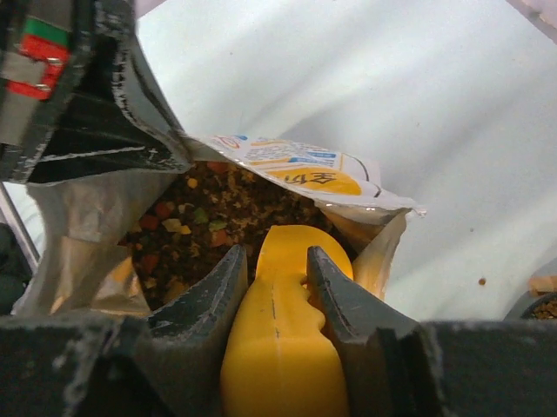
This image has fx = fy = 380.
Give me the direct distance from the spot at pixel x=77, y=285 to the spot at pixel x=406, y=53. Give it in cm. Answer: 47.6
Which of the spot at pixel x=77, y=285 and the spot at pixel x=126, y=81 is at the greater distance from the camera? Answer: spot at pixel x=77, y=285
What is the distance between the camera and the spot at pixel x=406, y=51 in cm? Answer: 49.8
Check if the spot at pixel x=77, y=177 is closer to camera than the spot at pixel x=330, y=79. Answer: Yes
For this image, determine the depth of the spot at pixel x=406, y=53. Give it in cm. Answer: 49.7
